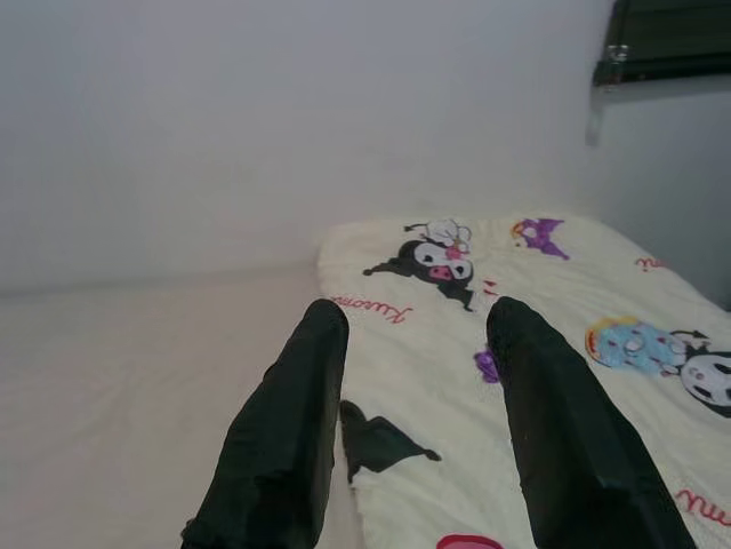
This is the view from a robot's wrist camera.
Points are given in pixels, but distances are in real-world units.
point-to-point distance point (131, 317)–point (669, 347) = 0.883m
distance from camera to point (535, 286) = 0.825m
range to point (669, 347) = 0.673m
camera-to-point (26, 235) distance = 0.874m
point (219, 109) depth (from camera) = 0.821m
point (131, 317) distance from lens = 0.849m
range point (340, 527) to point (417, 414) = 0.152m
